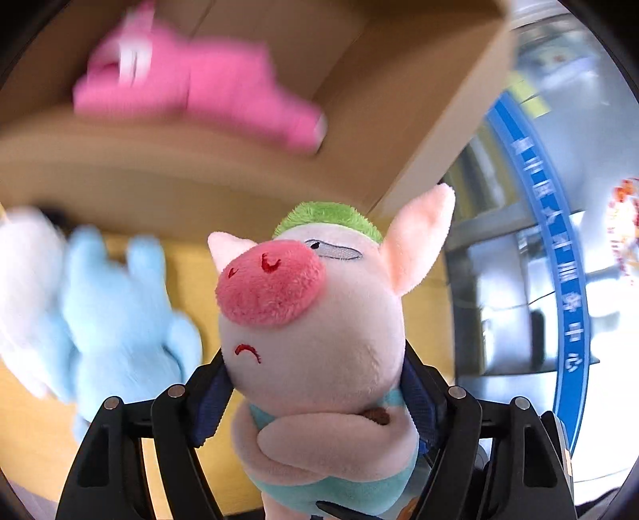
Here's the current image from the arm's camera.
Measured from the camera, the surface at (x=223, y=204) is 26.1cm away.
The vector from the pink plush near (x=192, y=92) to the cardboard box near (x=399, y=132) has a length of 26.7cm.
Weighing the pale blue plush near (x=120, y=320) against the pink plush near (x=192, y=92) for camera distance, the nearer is the pale blue plush.
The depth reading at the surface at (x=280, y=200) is 26.9cm.
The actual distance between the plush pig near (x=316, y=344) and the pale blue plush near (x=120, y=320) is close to 21.1cm.
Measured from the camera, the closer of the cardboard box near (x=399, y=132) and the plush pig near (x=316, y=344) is the plush pig.
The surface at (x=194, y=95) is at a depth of 22.8cm.
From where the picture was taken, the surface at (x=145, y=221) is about 26.0cm away.
